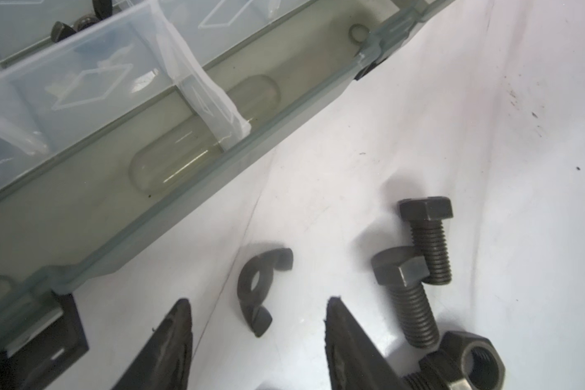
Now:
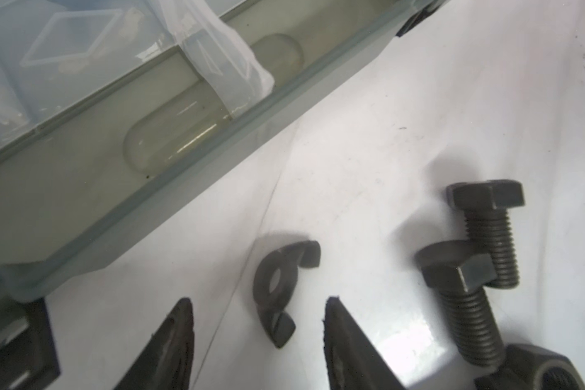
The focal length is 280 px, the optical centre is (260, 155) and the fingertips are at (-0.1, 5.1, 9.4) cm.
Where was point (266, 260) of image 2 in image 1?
[248, 264]
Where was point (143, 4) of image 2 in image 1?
[149, 53]
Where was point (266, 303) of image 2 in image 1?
[247, 299]
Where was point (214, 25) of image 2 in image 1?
[204, 81]
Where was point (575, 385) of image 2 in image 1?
[494, 360]
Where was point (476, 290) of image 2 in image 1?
[415, 285]
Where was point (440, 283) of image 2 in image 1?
[388, 281]
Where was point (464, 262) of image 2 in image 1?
[403, 262]
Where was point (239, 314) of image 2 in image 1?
[225, 309]
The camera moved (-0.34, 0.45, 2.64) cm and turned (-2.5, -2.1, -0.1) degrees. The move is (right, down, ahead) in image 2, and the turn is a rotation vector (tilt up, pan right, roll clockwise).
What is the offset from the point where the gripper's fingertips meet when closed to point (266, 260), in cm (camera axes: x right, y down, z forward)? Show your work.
In image 1: (248, 264)
Lens distortion: small, but non-square pixels can throw off triangulation
Depth ≈ 11.3 cm
Right of the camera ≈ 0.2 cm
Down from the camera ≈ 4.0 cm
From the fingertips = (right, down, depth) - fingertips = (0.2, 4.0, 11.3) - (-0.1, 5.1, 9.4) = (0.3, -1.1, 1.9) cm
If I closed now, would that point be between the fingertips? no
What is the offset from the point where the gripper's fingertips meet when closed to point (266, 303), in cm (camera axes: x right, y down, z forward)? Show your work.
In image 1: (247, 299)
Lens distortion: small, but non-square pixels can throw off triangulation
Depth ≈ 10.3 cm
Right of the camera ≈ 0.2 cm
Down from the camera ≈ 5.1 cm
From the fingertips = (right, down, depth) - fingertips = (0.2, 5.1, 10.3) - (-0.1, 5.1, 9.4) = (0.3, 0.0, 0.9) cm
If I closed now, would that point be between the fingertips? maybe
